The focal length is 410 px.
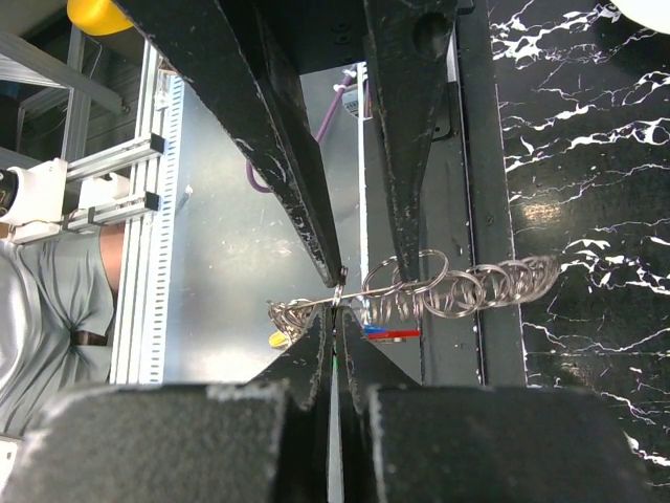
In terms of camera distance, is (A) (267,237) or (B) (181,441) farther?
(A) (267,237)

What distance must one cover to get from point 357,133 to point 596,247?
0.31 meters

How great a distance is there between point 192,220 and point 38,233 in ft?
1.19

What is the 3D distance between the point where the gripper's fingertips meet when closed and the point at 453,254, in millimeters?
327

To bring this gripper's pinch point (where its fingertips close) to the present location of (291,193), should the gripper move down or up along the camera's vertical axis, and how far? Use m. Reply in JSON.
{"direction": "up", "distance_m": 0.037}

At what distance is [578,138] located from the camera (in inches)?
16.24

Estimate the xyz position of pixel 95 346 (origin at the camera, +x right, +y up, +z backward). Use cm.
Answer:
(-54.4, -20.2, -90.8)

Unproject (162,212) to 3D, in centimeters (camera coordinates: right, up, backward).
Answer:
(-29.6, 7.3, -68.6)

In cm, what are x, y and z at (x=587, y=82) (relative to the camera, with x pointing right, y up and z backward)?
(25.6, 17.9, -41.8)

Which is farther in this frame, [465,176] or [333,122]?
[333,122]

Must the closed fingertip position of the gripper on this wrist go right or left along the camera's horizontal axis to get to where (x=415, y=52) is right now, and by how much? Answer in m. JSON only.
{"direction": "right", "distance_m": 0.018}

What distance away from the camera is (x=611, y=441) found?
0.103ft

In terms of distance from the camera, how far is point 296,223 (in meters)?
0.12

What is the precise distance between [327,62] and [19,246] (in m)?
1.01

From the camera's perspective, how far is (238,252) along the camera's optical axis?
1.946ft

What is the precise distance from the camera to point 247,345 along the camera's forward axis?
0.56 m

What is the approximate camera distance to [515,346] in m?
0.41

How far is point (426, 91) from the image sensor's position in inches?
3.75

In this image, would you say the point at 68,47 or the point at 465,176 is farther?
the point at 68,47

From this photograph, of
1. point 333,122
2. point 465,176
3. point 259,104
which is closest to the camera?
point 259,104

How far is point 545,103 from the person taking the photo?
0.43m

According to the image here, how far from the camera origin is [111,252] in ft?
2.81

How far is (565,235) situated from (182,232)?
1.767 ft

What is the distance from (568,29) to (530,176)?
0.546ft

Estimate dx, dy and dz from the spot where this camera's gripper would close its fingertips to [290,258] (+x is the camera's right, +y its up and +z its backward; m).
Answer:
(-0.063, 0.016, -0.399)

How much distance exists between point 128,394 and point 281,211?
1.785ft

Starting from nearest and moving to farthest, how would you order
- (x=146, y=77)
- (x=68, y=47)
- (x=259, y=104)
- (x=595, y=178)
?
(x=259, y=104) < (x=595, y=178) < (x=146, y=77) < (x=68, y=47)
